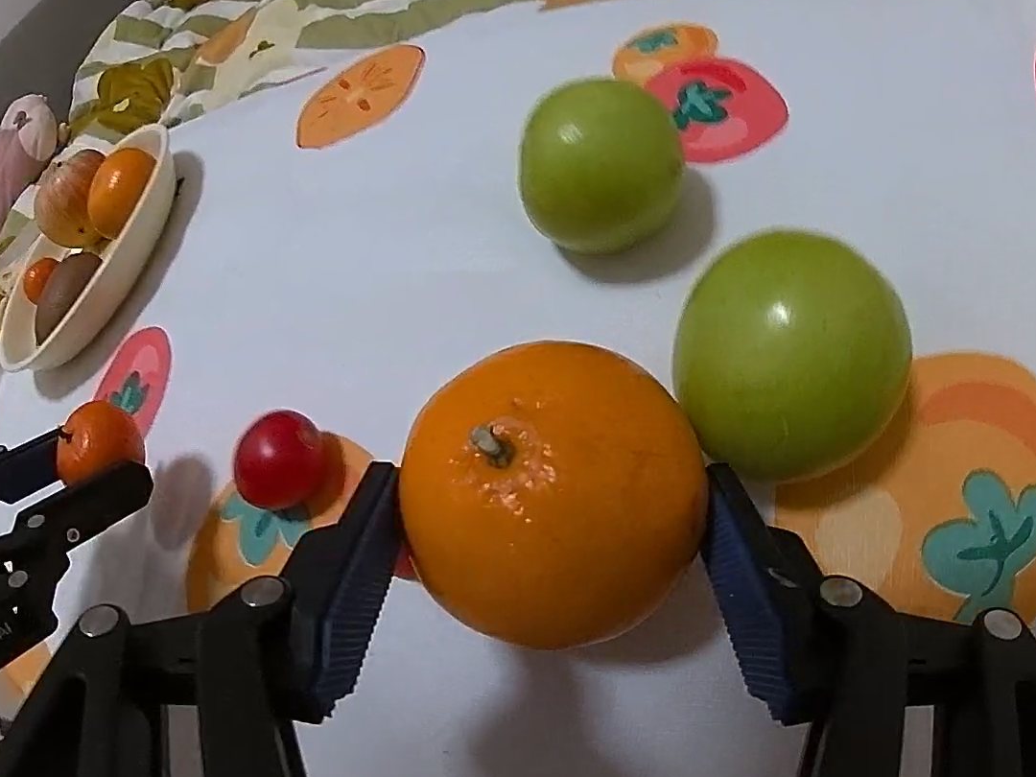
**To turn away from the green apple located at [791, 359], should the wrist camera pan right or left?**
left

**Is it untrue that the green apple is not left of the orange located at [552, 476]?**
no

